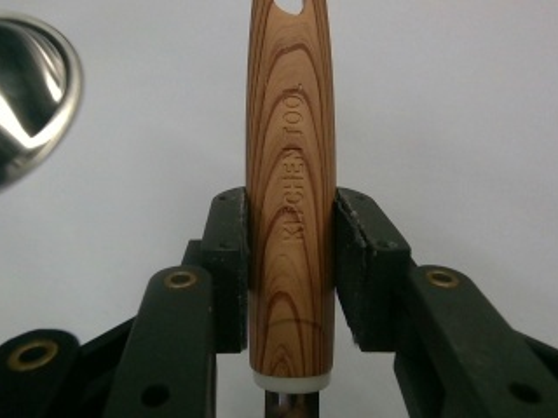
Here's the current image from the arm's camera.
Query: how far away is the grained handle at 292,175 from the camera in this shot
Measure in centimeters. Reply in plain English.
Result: Relative to the camera, the grained handle at 292,175 sits at a depth of 9.6 centimetres.
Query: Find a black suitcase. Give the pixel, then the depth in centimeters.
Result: I don't see any black suitcase in this image.
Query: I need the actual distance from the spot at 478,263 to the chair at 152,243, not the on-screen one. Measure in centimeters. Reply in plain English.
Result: I don't see any chair in this image.
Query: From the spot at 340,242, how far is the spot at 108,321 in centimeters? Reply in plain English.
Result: Between the spot at 340,242 and the spot at 108,321, the distance is 11.3 centimetres.
